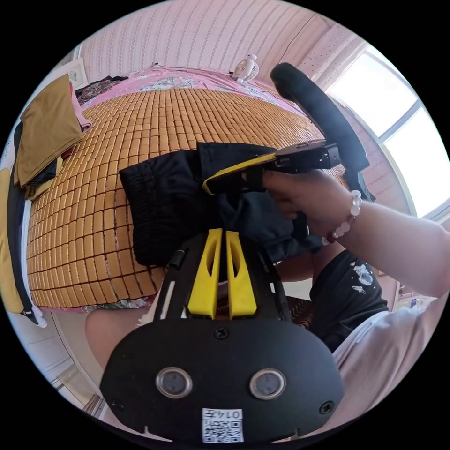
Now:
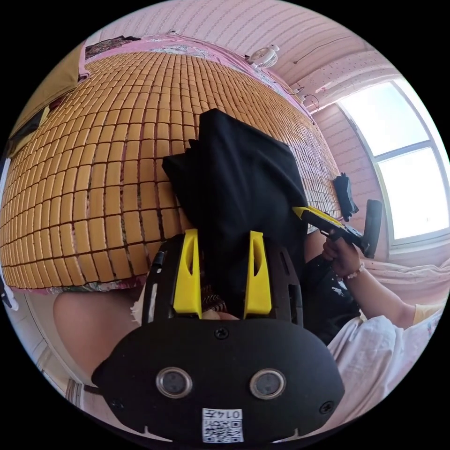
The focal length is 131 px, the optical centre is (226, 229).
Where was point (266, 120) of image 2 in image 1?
[260, 135]
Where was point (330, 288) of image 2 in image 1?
[350, 287]
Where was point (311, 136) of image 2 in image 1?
[310, 136]
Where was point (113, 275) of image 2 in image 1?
[140, 293]
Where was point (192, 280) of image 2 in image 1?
moved
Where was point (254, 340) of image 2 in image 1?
on the gripper
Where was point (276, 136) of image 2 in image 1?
[272, 147]
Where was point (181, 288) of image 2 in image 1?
moved
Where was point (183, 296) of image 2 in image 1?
moved
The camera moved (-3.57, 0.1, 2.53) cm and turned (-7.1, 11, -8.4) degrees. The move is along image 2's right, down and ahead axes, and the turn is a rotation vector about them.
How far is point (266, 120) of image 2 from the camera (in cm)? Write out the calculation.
Same point in image 1: (260, 135)
Lens distortion: too large to triangulate
Depth ~ 33.9 cm
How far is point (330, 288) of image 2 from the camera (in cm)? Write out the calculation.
Same point in image 1: (350, 287)
Lens distortion: too large to triangulate
Depth ~ 25.0 cm
